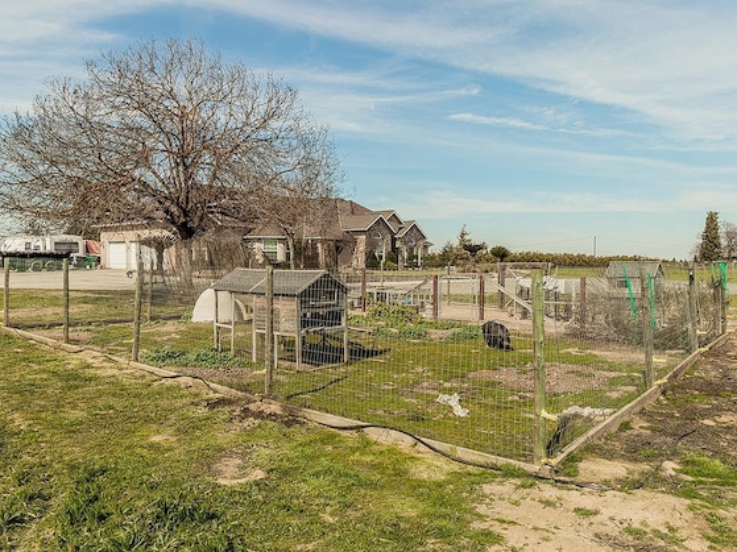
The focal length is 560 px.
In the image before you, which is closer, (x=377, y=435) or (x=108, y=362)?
(x=377, y=435)

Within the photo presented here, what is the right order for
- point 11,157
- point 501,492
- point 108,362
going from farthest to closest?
point 11,157 > point 108,362 > point 501,492

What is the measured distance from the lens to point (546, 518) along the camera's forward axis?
3887mm

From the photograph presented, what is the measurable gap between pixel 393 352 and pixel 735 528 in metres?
7.29

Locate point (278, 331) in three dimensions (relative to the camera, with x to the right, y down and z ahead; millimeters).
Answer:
(-1392, 864, 8753)

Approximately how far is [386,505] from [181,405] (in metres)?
3.74

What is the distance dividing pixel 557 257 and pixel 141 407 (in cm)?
4354

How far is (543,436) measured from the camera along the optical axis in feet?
15.8

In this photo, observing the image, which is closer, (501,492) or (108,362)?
(501,492)

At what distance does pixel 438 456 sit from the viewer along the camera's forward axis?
16.9 ft

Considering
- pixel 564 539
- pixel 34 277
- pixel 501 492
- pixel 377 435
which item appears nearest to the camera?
pixel 564 539

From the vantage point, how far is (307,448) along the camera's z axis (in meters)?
5.34

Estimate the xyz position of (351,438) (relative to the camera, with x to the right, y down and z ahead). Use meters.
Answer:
(-0.17, 1.64, 5.67)

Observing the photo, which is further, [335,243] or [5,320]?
[335,243]

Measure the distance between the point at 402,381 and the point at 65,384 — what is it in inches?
189

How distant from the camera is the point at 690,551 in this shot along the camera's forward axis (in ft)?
11.2

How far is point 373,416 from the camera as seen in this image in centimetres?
646

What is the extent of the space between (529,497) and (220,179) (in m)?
18.2

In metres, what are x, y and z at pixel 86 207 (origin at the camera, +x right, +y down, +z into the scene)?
(-9.47, -2.30, 19.08)

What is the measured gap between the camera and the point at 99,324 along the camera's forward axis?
48.1 feet

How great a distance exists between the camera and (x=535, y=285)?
16.4 ft

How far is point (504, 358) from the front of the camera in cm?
1021

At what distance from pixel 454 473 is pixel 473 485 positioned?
29 cm
